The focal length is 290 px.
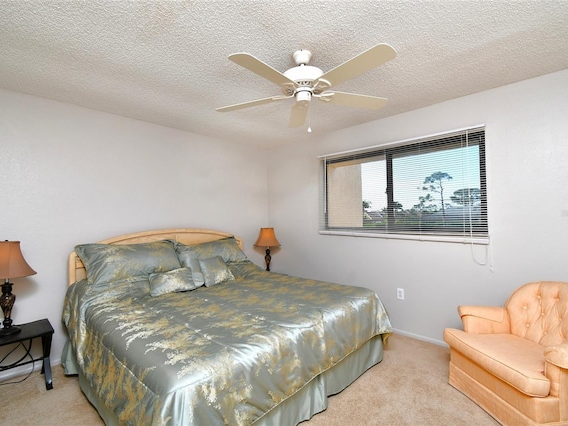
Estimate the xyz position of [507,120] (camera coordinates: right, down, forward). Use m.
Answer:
(1.98, -0.82, 2.59)

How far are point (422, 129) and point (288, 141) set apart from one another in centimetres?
186

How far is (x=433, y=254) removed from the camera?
302 centimetres

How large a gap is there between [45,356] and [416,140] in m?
3.95

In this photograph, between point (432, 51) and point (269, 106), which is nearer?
point (432, 51)

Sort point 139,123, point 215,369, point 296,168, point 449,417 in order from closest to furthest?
point 215,369 → point 449,417 → point 139,123 → point 296,168

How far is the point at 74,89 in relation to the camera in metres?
2.44

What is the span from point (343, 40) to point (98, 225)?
2821mm

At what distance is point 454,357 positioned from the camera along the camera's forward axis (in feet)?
7.41

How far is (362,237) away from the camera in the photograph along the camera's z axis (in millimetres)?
3557

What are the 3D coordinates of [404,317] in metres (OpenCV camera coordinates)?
(1.34, 1.17, 3.24)

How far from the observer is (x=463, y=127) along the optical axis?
281 centimetres

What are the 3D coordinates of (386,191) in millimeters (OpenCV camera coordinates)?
(1203, -254, 3405)

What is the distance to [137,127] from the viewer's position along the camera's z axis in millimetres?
3231

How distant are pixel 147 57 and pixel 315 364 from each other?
7.82 ft

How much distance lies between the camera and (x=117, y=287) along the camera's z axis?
2396 mm

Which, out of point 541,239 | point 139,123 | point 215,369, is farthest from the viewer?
point 139,123

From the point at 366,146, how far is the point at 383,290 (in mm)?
1726

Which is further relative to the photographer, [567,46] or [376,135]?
[376,135]

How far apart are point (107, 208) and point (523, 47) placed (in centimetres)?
380

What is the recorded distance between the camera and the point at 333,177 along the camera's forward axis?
3878 millimetres

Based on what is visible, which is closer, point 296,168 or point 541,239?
point 541,239

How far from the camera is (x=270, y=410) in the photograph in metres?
1.58
